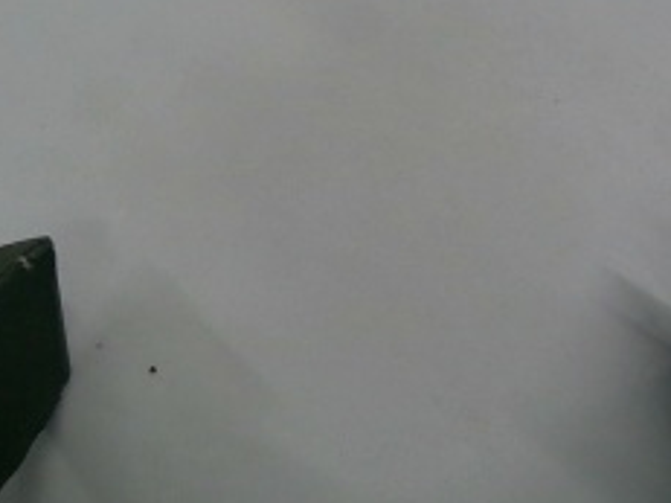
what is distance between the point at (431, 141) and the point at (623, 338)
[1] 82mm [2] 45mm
2
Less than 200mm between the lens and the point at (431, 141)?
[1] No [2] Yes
2
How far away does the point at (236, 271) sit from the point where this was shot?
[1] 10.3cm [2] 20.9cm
1
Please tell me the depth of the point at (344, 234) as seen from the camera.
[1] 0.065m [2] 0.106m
2
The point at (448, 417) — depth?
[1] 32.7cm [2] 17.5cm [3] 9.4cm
3
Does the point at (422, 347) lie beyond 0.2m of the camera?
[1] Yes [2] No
2
